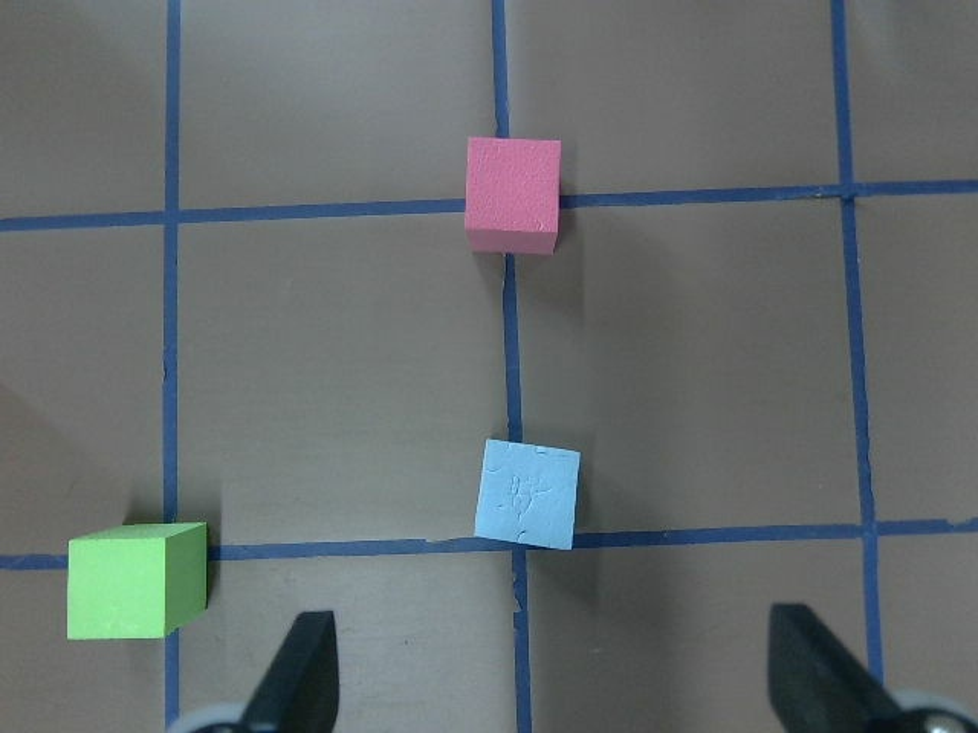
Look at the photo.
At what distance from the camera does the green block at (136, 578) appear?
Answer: 427 millimetres or so.
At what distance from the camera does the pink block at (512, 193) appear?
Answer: 444 millimetres or so.
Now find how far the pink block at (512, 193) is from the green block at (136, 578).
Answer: They're about 329 millimetres apart.
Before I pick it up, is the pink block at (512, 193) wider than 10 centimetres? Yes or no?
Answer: No.
